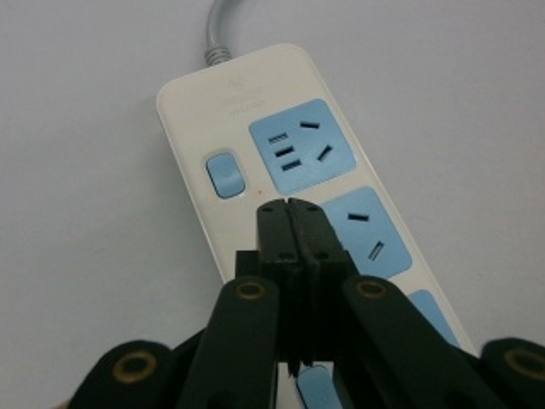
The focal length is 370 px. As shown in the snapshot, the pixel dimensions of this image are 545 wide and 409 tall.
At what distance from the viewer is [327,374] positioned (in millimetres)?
104

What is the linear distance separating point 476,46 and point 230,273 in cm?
18.5

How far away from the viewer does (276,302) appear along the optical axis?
0.07 metres

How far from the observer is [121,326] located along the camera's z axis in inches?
5.96

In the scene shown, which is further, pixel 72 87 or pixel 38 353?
pixel 72 87

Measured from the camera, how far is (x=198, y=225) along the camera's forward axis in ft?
0.55

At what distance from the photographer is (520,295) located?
0.539 feet

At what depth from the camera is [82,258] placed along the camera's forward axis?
0.16 meters

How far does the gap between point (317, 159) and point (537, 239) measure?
0.367 ft

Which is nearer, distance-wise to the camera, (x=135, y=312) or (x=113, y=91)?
(x=135, y=312)

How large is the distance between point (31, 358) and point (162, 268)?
63 millimetres

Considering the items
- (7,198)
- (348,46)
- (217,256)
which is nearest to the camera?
(217,256)

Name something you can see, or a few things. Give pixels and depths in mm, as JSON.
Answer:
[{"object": "power strip", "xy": [295, 171], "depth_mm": 145}, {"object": "socket", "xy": [304, 147], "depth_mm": 149}]

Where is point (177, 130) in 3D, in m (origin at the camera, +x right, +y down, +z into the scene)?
(-0.039, -0.030, 0.150)

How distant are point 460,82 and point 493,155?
44 millimetres

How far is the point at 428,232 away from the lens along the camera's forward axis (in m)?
0.17

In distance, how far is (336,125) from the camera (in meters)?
0.15

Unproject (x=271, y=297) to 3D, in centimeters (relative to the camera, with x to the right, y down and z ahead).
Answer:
(0.0, 1.7, 6.9)
